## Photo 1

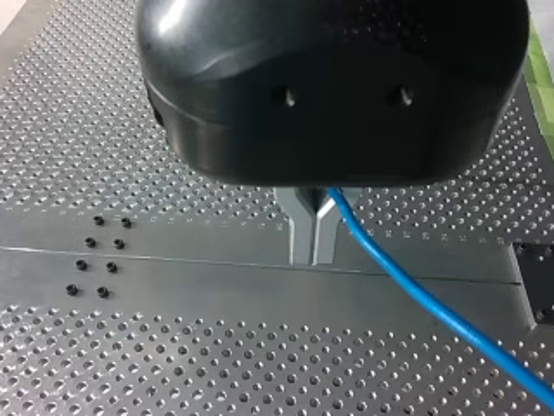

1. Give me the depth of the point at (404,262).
around 0.549 meters
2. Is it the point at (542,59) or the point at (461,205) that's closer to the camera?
the point at (461,205)
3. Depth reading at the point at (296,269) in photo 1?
around 0.539 meters
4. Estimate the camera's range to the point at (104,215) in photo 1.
around 0.581 meters
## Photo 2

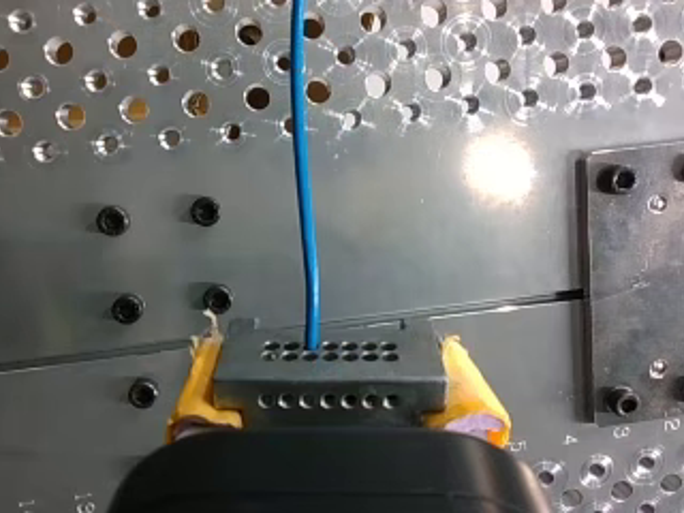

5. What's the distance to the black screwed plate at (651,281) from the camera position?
around 0.232 meters
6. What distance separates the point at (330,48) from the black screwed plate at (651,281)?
around 0.138 meters
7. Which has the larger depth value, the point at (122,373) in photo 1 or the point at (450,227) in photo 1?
the point at (450,227) in photo 1
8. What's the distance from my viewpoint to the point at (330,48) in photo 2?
around 0.211 meters
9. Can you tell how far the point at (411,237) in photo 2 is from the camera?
around 0.225 meters
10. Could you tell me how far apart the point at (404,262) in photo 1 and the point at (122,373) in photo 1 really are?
around 0.298 meters
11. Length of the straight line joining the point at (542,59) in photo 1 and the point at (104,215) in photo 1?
around 0.683 meters
